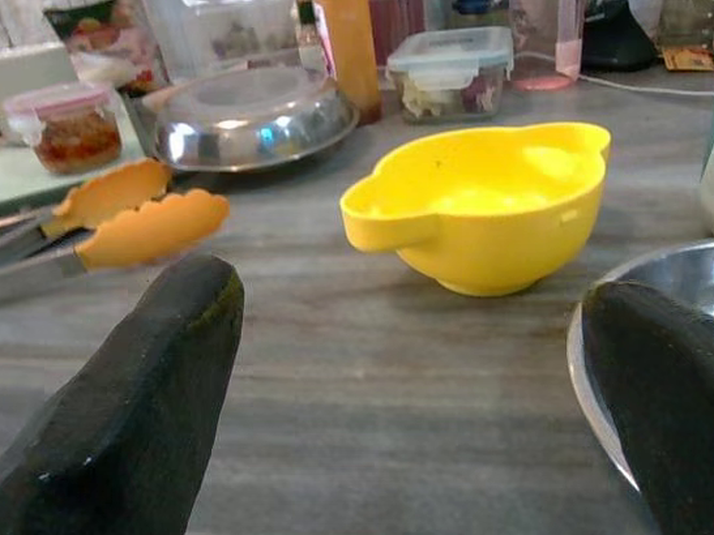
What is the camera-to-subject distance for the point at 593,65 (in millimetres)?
570

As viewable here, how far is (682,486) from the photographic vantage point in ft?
0.232

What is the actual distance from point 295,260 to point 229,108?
17.2 cm

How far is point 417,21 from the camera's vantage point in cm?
59.9

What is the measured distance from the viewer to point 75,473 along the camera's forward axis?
5.5 cm

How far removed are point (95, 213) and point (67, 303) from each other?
0.348ft

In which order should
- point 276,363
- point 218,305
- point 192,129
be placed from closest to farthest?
point 218,305
point 276,363
point 192,129

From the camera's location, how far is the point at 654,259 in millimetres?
205

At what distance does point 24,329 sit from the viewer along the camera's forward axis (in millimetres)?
286

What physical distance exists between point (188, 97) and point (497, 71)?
0.266m

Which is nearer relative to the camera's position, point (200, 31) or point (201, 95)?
point (201, 95)

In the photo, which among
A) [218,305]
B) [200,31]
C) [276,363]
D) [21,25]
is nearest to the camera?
[218,305]

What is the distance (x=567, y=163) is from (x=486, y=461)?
0.165 meters

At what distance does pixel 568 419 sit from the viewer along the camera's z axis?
0.183 meters

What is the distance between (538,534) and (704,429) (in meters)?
0.104

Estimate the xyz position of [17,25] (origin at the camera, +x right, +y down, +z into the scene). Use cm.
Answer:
(-53.6, -38.4, 85.4)

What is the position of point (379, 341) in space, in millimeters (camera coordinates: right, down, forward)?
(10, 33, 237)

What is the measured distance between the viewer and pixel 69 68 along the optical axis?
0.546 m

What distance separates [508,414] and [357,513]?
6.4 cm

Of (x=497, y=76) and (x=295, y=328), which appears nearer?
(x=295, y=328)

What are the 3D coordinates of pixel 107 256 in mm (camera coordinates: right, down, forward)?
(-144, -6, 313)

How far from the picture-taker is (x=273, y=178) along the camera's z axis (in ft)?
1.423

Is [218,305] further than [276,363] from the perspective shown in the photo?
No
